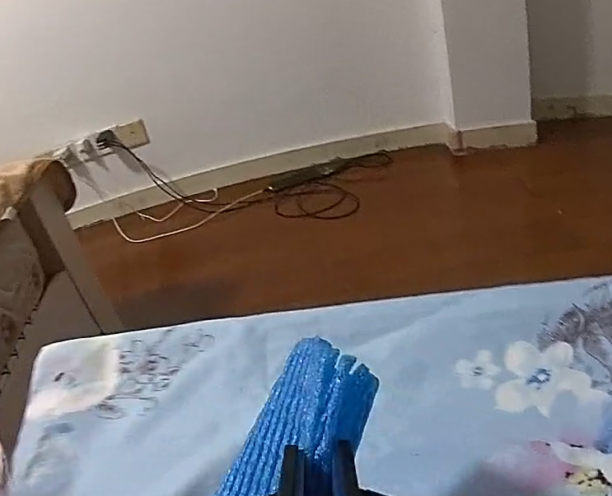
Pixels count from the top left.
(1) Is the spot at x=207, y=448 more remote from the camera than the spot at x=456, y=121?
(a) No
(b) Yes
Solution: (a) No
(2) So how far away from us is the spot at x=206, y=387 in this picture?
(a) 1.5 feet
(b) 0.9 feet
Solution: (b) 0.9 feet
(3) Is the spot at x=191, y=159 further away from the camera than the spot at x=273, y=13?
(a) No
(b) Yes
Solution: (b) Yes
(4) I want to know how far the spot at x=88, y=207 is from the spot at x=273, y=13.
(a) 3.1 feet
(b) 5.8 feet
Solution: (a) 3.1 feet
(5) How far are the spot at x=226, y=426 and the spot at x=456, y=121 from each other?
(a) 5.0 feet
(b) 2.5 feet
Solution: (a) 5.0 feet
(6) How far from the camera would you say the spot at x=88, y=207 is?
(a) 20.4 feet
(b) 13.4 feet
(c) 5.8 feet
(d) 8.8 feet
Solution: (c) 5.8 feet
